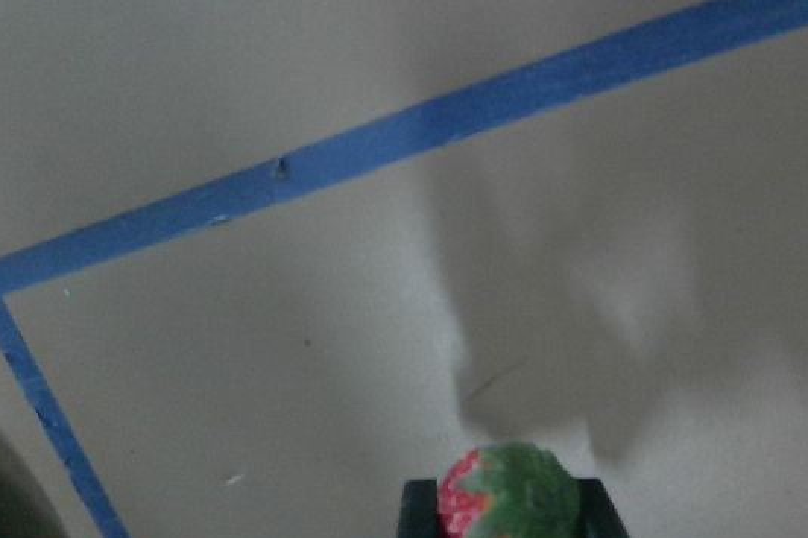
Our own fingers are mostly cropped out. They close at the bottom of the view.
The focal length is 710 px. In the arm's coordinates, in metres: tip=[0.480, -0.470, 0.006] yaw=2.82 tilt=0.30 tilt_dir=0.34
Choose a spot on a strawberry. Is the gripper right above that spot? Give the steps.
Strawberry: pixel (506, 496)
Where the gripper would land: (503, 523)
Offset right in the image ~ 0.005 m
Offset up in the image ~ 0.025 m
Image right, in the arm's axes = (cos(yaw), sin(yaw)) = (cos(2.82), sin(2.82)) = (-0.949, 0.316)
Image up, in the arm's axes = (-sin(yaw), cos(yaw)) = (-0.316, -0.949)
Move = offset right * image right + offset up * image up = 0.005 * (-0.949, 0.316) + 0.025 * (-0.316, -0.949) = (-0.013, -0.022) m
New position = tip + move = (0.480, -0.470) + (-0.013, -0.022) = (0.467, -0.492) m
Distance to move = sqrt((-0.013)**2 + (-0.022)**2) = 0.026 m
Lined up (within 0.02 m)? 0.026 >= 0.02, so no
